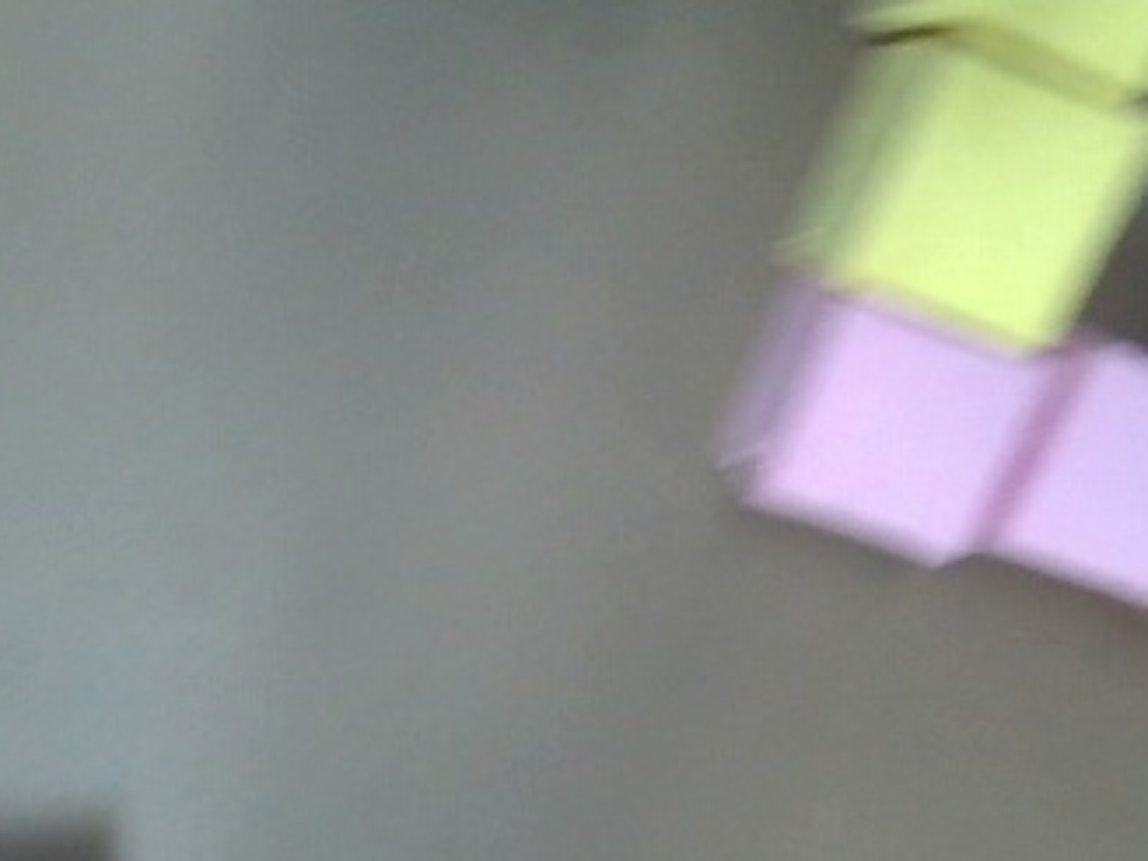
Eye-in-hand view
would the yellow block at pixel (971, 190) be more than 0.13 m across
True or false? False.
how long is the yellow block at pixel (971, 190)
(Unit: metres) ~0.09 m.
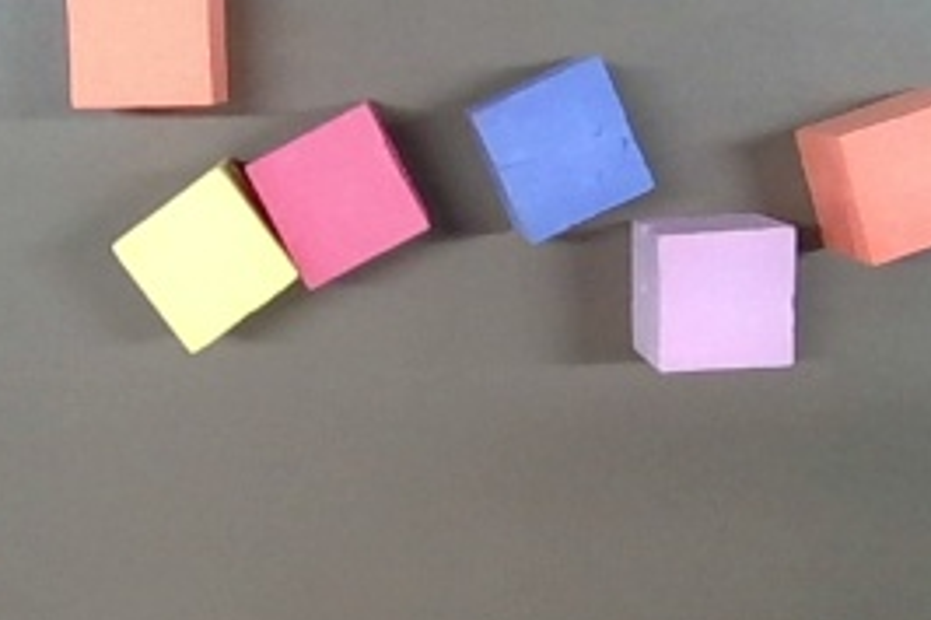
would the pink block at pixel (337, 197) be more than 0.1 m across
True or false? False.
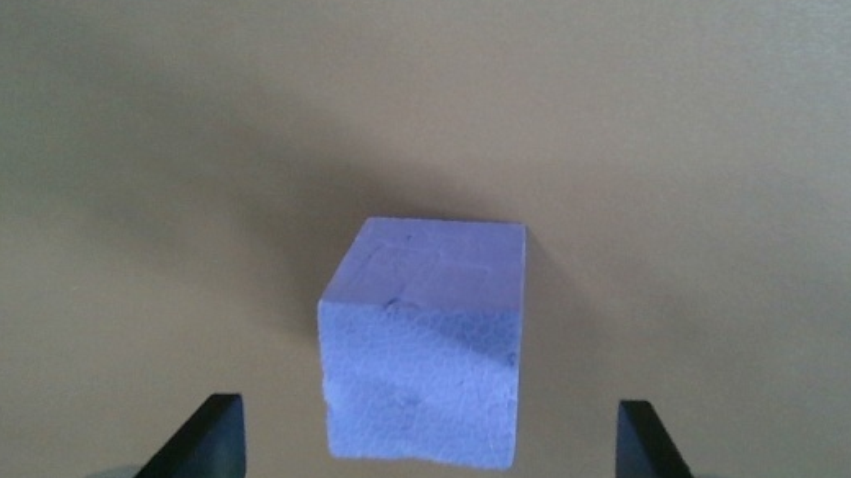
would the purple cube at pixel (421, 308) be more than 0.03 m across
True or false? True.
